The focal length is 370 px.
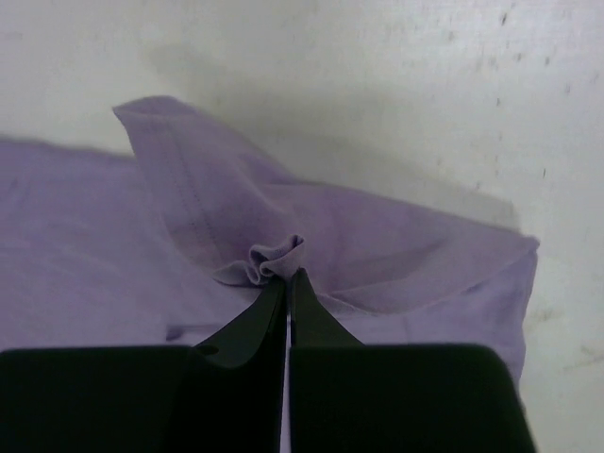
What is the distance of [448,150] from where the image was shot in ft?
0.694

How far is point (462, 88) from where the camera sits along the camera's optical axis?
19.8 centimetres

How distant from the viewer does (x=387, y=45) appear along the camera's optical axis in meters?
0.197

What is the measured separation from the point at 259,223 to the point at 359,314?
0.086m

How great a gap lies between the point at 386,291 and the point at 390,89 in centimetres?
11.7

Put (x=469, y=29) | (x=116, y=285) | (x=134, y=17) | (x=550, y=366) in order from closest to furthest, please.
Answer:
(x=469, y=29) → (x=134, y=17) → (x=550, y=366) → (x=116, y=285)

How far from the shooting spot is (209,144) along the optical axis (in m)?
0.212

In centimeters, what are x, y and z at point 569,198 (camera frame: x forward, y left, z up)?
(21.1, -15.3, 1.8)

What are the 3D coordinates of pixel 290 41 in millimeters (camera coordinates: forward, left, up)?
(204, 7, 104)

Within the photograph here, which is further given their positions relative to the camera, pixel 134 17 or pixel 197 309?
pixel 197 309

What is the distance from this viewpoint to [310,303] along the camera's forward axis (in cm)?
10.6

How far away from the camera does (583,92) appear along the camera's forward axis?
190mm

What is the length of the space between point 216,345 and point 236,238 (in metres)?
0.146

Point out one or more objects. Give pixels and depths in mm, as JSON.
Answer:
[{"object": "shirt", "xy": [275, 258], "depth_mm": 155}]

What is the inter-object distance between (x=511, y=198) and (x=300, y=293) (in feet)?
0.535

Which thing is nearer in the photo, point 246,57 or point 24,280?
point 246,57

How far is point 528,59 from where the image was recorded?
7.41 inches

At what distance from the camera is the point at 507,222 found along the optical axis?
0.726ft
